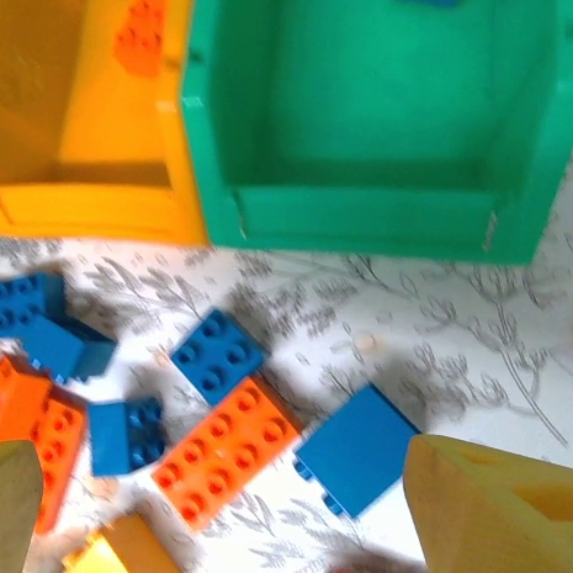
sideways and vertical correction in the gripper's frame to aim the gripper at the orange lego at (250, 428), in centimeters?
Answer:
1.4 cm to the right, 7.0 cm down
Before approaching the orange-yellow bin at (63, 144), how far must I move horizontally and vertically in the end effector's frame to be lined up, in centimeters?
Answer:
8.7 cm to the left, 2.4 cm up
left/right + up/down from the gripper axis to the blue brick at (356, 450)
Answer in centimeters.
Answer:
5.0 cm to the right, 5.9 cm down
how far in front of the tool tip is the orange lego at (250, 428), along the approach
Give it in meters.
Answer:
0.085 m
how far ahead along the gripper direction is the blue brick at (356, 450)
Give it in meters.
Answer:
0.061 m
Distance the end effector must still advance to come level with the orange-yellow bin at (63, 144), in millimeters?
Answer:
212 mm
